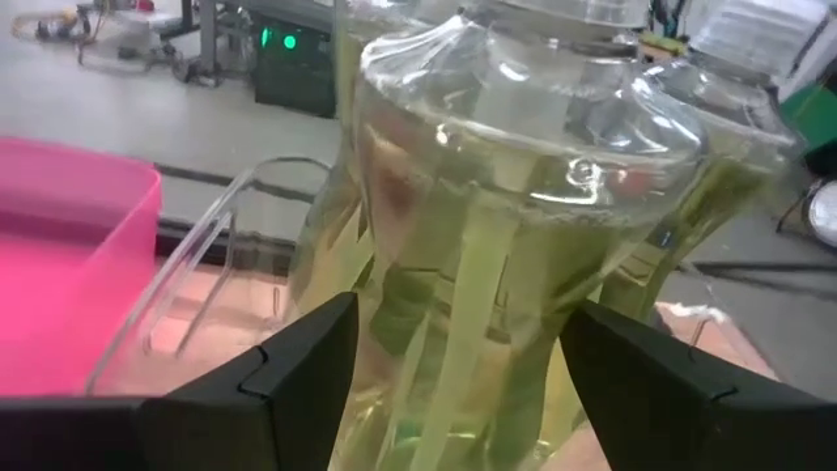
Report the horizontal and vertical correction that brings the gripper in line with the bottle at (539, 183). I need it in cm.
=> right by 1.5 centimetres; up by 3.4 centimetres
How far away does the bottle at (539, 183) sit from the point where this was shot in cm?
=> 9.0 centimetres
